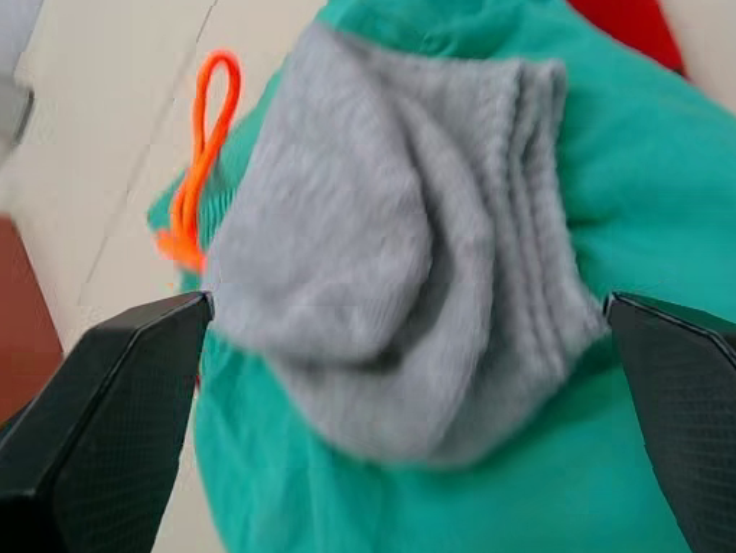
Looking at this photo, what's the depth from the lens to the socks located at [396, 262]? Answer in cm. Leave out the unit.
10.9
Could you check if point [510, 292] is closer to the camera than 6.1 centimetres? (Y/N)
N
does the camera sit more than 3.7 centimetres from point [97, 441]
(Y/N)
Y
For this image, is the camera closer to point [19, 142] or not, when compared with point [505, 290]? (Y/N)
N
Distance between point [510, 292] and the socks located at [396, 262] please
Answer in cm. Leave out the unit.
2.4
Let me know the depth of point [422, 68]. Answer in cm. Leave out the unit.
13.8
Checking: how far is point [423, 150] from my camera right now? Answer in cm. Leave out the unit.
12.3
